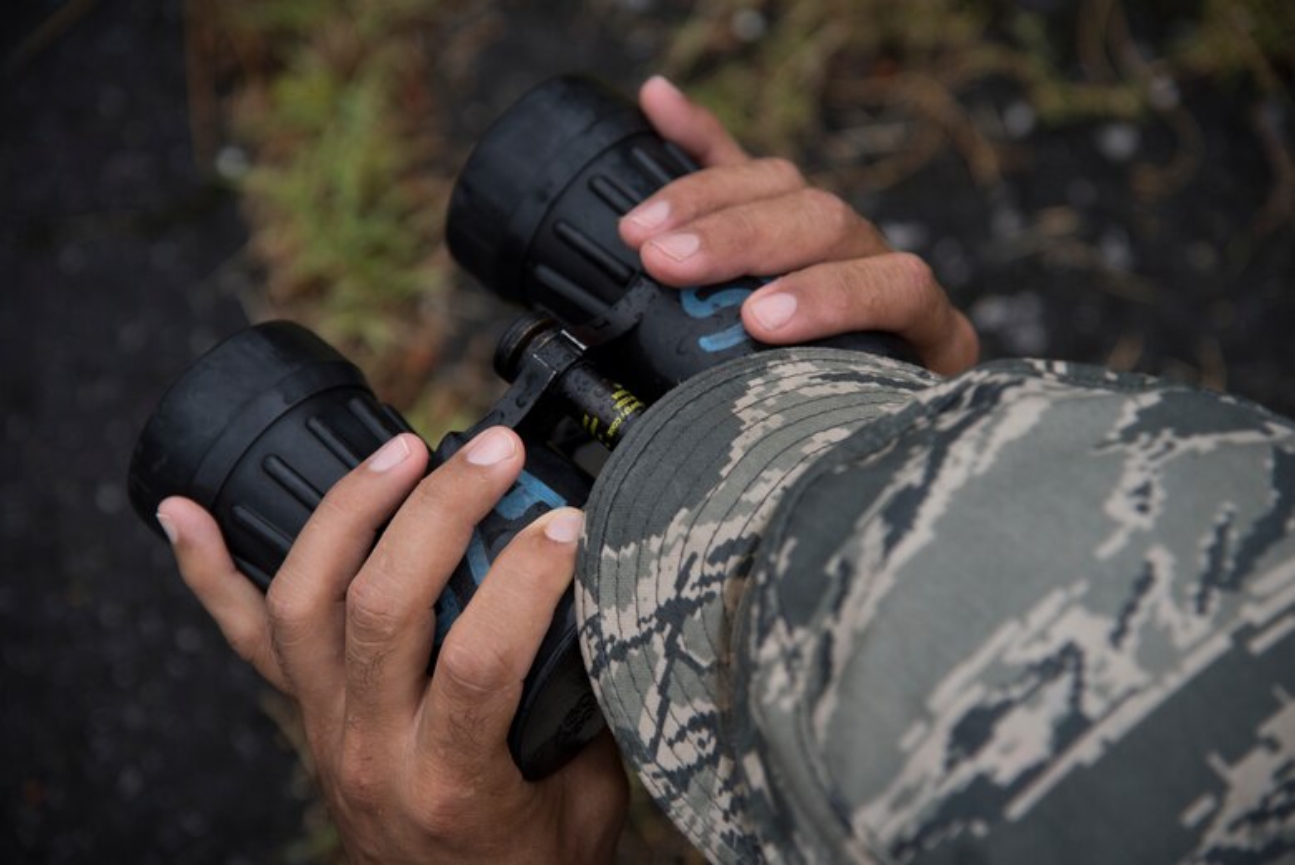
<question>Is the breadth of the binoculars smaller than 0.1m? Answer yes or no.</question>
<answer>No</answer>
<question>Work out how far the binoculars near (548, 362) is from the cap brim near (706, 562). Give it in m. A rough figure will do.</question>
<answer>About 0.10m</answer>
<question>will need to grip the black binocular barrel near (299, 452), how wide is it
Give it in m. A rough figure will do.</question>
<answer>About 0.07m</answer>
